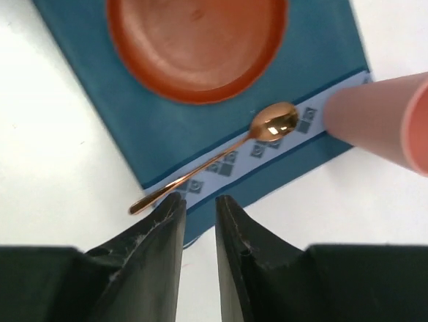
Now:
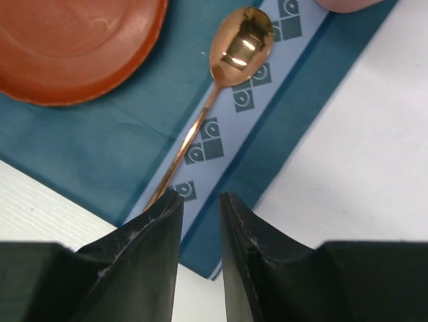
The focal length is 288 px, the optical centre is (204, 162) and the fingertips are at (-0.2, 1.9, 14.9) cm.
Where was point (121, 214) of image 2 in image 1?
[151, 180]
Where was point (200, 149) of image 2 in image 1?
[217, 166]
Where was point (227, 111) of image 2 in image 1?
[245, 152]
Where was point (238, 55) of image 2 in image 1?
[275, 127]
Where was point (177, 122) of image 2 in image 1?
[213, 142]
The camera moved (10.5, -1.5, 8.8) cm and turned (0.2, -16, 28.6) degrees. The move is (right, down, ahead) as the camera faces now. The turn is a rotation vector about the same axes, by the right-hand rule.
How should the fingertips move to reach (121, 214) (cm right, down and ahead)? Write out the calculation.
Same point in image 1: (151, 180)
Lens distortion: small
With the camera's turn undone = (151, 180) rotated by (-0.2, 16, -28.6) degrees = (244, 184)
Disparity in x = 244 - 121 = 123 px
Pixels from centre = 244 - 204 = 40 px
Depth = (focal length * move right - pixels from centre * move ahead) / disparity = (288 * 10.5 - 40 * 8.8) / 123 = (3024 - 352) / 123 = 2672 / 123 = 21.7 cm
Right of the camera = (x - centre x) * depth / focal length = (121 - 204) * 21.7 / 288 = -6.3 cm
Down from the camera = (y - centre y) * depth / focal length = (214 - 162) * 21.7 / 288 = 3.9 cm
Offset = (right, down, depth) - fingertips = (-6.3, 3.9, 21.7) - (-0.2, 1.9, 14.9) = (-6.1, 2.0, 6.8) cm
Between the fingers? no
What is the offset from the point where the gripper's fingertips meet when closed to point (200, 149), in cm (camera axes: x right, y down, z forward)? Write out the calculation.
Same point in image 1: (217, 166)
Lens distortion: small
With the camera's turn undone = (217, 166) rotated by (-0.2, 16, -28.6) degrees = (298, 140)
Disparity in x = 298 - 200 = 98 px
Pixels from centre = 298 - 204 = 94 px
Depth = (focal length * move right - pixels from centre * move ahead) / disparity = (288 * 10.5 - 94 * 8.8) / 98 = (3024 - 827.2) / 98 = 2196.8 / 98 = 22.4 cm
Right of the camera = (x - centre x) * depth / focal length = (200 - 204) * 22.4 / 288 = -0.3 cm
Down from the camera = (y - centre y) * depth / focal length = (149 - 162) * 22.4 / 288 = -1.0 cm
Offset = (right, down, depth) - fingertips = (-0.3, -1.0, 22.4) - (-0.2, 1.9, 14.9) = (-0.1, -2.9, 7.5) cm
Between the fingers? no
